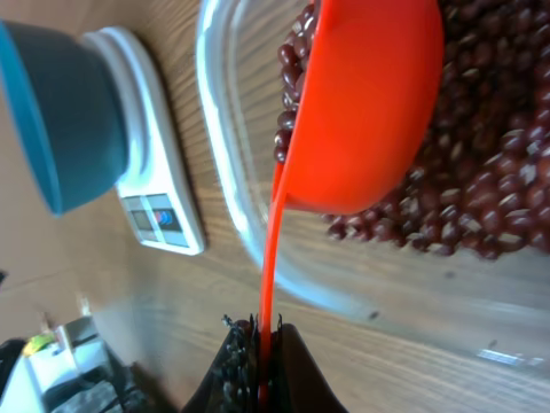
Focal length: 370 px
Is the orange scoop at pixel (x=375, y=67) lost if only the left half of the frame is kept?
Yes
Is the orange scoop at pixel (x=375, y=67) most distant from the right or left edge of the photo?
Left
